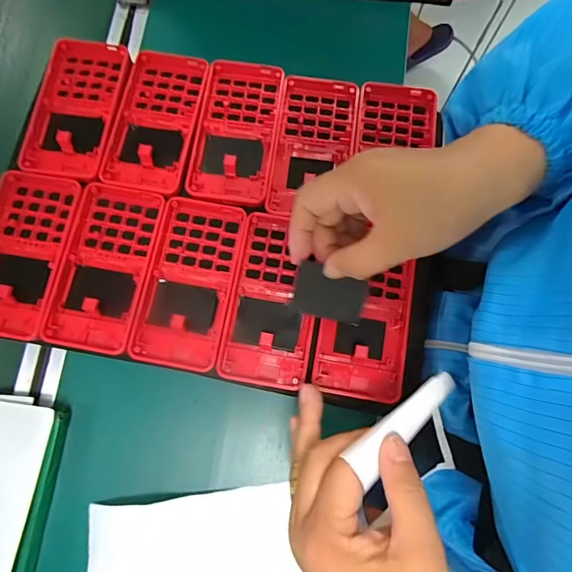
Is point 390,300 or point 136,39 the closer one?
point 390,300

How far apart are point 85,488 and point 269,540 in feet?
0.570

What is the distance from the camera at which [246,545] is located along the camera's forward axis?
369 mm

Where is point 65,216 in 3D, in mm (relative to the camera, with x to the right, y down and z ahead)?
(-172, -54, 312)

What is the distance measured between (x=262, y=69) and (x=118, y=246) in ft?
0.615

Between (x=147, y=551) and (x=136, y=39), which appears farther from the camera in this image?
(x=136, y=39)

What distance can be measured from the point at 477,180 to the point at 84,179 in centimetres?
27.6

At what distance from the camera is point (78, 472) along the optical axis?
1.194 ft

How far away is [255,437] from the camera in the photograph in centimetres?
37.2

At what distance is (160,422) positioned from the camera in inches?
14.79

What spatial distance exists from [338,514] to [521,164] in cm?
19.8

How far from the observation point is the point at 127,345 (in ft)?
0.922

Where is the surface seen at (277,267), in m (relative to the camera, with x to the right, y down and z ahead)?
(-0.007, -0.014, 0.302)

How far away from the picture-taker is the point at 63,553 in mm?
360

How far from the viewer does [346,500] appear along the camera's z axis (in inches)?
7.91

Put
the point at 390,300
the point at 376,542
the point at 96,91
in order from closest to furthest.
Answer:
the point at 376,542, the point at 390,300, the point at 96,91

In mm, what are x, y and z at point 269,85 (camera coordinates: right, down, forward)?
(-14, -171, 341)

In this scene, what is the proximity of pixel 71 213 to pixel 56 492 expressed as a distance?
0.251m

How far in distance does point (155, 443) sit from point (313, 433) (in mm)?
194

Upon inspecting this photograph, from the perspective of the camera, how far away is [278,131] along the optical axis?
0.323 metres

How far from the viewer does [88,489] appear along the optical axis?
0.362 metres

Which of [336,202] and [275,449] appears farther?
[275,449]

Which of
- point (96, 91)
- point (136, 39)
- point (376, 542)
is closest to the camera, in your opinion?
point (376, 542)
